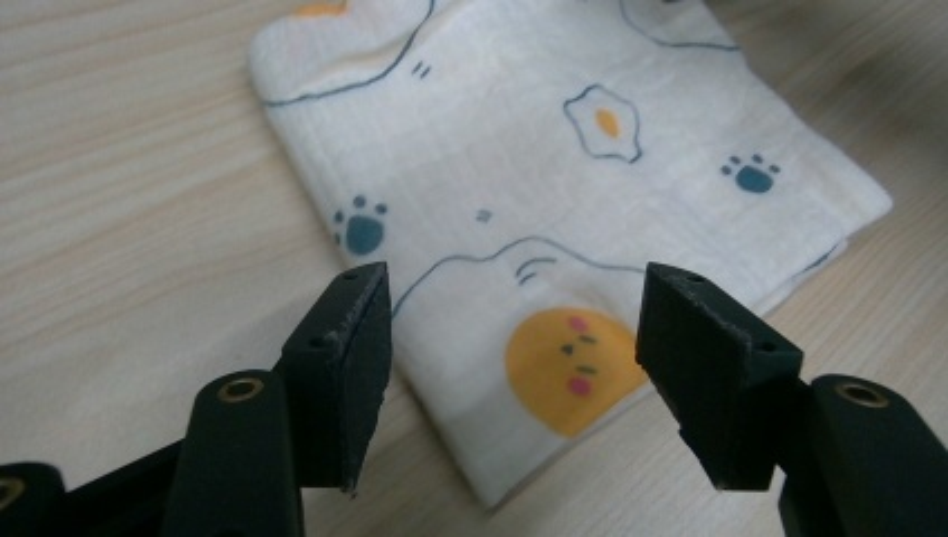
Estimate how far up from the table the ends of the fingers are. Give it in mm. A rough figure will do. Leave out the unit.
21
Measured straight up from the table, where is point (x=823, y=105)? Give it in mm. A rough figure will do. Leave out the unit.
0
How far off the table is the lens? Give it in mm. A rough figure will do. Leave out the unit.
126
